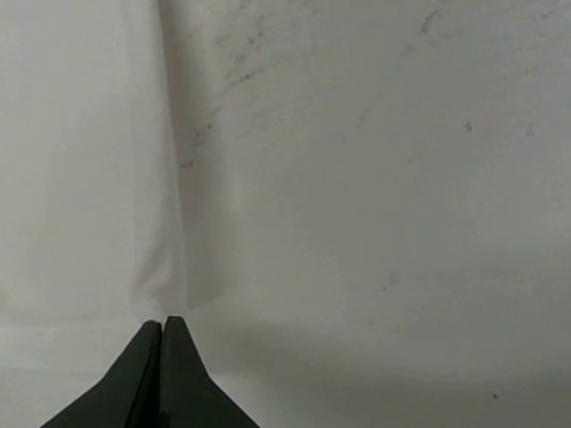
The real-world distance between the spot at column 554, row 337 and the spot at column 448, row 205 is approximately 34mm.
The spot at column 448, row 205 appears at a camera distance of 152mm.
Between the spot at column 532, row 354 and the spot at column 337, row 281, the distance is 45mm.
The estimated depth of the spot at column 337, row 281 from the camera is 167mm.
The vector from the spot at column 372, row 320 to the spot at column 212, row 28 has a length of 85mm.
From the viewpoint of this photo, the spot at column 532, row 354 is 146mm away.
